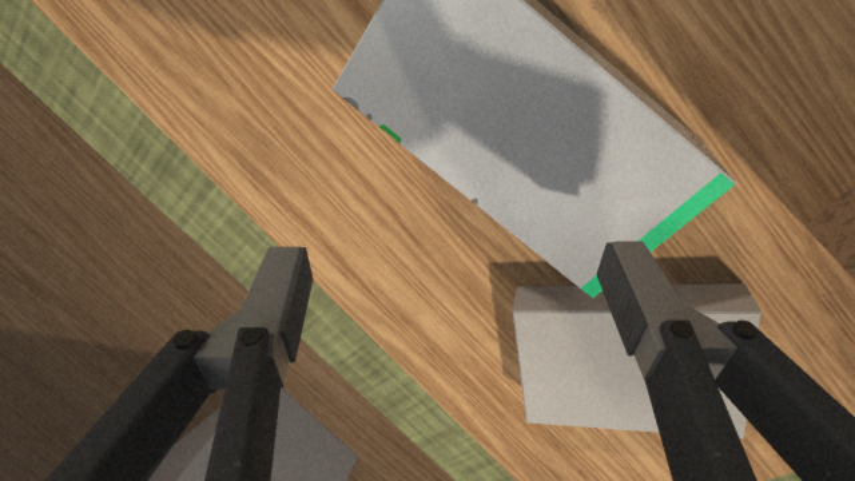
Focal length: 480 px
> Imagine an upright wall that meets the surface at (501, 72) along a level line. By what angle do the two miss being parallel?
~90 deg
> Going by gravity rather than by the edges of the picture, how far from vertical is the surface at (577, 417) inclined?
~90 deg
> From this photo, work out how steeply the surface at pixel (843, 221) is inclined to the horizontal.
~90 deg
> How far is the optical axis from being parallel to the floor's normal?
~31 deg
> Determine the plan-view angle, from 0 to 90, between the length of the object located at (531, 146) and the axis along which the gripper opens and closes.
~36 deg
